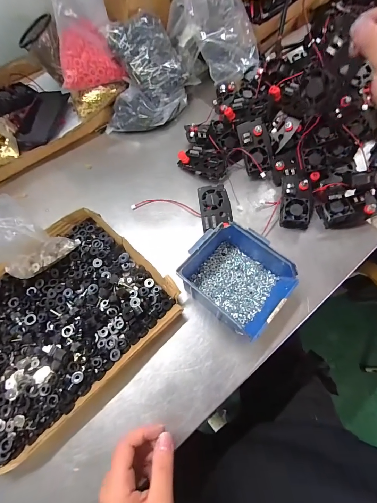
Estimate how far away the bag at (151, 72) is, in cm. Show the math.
Endpoints: (146, 12), (147, 131)
Real size: about 24.7 cm
Size in the image = sqrt((147 - 146)^2 + (131 - 12)^2) = 119 px
Focal length: about 260 px
Distance from the camera = focal length * real size / size in the image = 260 * 24.7 / 119 = 54.0 cm
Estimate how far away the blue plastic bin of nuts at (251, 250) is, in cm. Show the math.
Endpoints: (197, 240), (280, 308)
Real size: about 16.0 cm
Size in the image = sqrt((280 - 197)^2 + (308 - 240)^2) = 107 px
Distance from the camera = focal length * real size / size in the image = 260 * 16.0 / 107 = 38.9 cm
